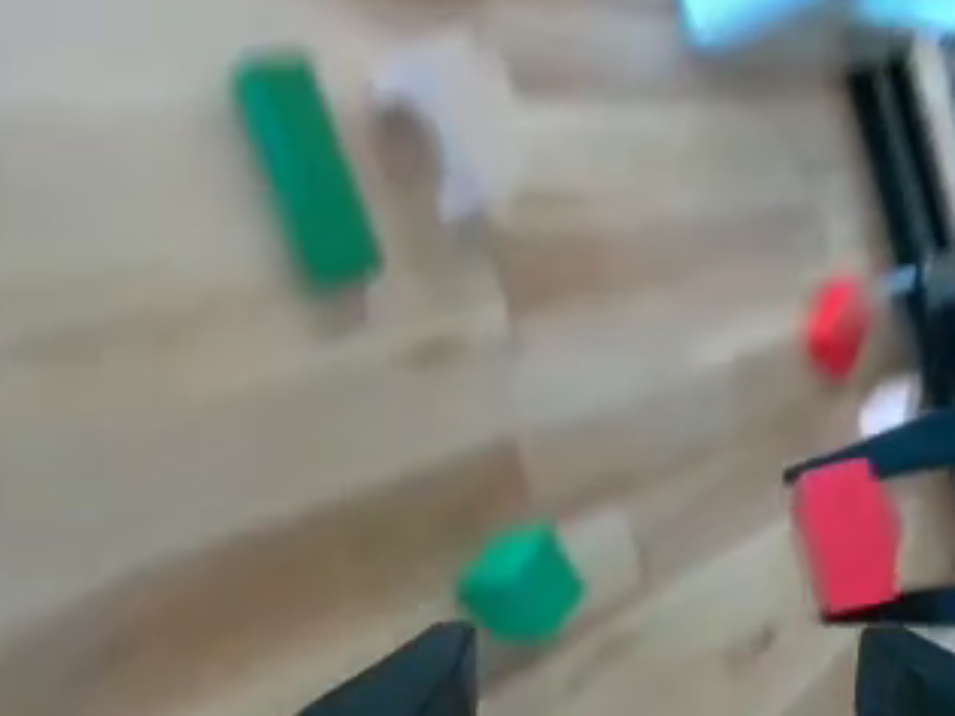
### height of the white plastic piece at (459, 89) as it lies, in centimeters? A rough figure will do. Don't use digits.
three centimetres

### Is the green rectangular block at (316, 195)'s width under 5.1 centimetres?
yes

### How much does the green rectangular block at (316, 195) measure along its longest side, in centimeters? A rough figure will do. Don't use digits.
eight centimetres

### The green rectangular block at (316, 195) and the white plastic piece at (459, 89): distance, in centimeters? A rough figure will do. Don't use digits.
seven centimetres

